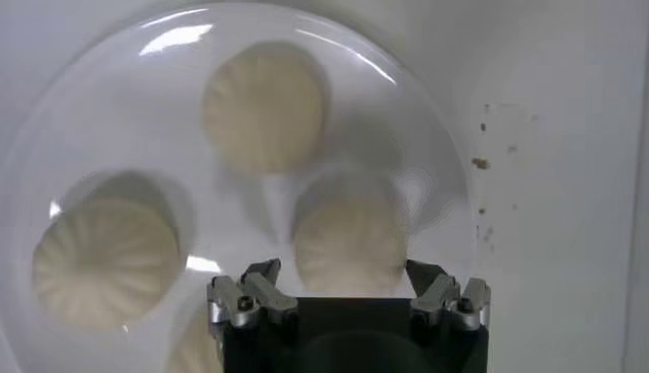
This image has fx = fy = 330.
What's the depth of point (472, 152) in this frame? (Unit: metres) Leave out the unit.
0.262
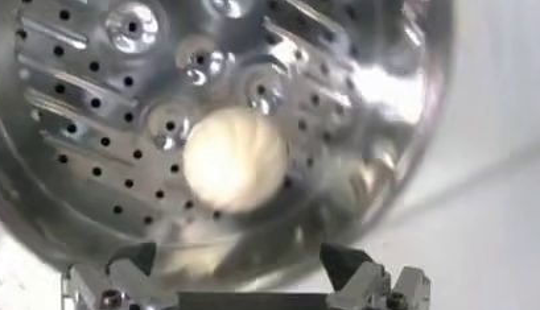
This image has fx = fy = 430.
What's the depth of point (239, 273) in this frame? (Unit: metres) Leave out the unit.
0.290
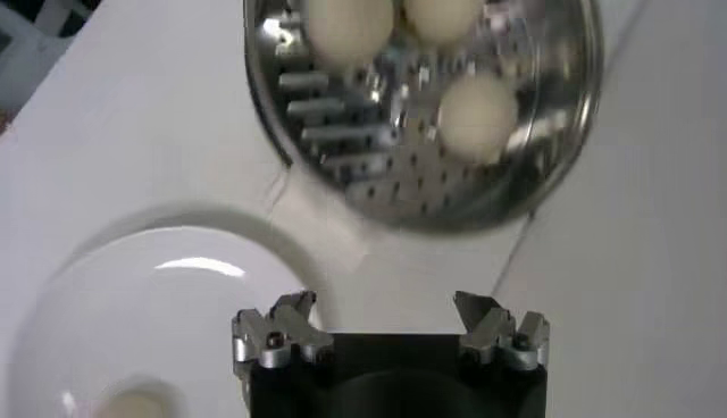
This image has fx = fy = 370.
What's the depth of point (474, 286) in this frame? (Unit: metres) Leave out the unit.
0.535
